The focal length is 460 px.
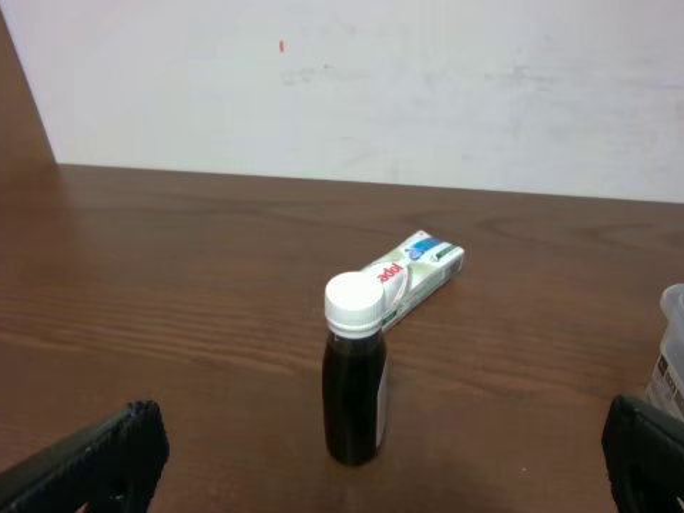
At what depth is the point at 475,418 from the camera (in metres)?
0.295

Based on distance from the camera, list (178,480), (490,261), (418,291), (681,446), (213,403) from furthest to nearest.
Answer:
(490,261) > (418,291) > (213,403) > (178,480) > (681,446)

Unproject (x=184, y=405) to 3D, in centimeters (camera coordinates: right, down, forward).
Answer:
(-10.4, 9.9, 31.3)

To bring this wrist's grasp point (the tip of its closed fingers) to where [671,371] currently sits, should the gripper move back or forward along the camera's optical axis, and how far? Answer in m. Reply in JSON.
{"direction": "forward", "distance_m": 0.131}

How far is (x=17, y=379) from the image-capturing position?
33.6 centimetres

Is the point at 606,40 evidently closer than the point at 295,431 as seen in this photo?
No

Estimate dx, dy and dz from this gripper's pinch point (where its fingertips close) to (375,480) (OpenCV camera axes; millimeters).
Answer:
(14, 94, 166)

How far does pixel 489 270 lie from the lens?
0.439 metres

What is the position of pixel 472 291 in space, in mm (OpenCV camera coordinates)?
(118, 32, 411)

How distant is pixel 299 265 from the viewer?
17.87 inches

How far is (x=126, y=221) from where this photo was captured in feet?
1.767

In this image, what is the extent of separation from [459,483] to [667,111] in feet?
1.619

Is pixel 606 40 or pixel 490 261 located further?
pixel 606 40

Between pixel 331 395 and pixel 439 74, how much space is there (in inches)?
16.71

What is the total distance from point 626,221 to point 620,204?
0.166ft

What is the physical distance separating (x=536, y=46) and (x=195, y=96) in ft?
1.376

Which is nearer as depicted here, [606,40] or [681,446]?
[681,446]

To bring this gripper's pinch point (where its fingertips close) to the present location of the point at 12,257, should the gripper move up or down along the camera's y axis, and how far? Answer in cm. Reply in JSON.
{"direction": "up", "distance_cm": 3.3}

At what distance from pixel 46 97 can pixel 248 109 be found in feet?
0.945

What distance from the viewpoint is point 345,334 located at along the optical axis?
0.231 metres

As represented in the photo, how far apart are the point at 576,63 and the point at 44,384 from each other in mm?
583

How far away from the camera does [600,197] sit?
57.2cm

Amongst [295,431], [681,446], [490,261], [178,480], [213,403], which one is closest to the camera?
[681,446]

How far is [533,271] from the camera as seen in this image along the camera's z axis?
0.435m

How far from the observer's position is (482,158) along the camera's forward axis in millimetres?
577

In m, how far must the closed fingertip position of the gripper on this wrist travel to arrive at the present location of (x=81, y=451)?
0.050

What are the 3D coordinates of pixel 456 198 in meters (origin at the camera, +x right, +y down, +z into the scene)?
(0.145, -0.073, 0.575)
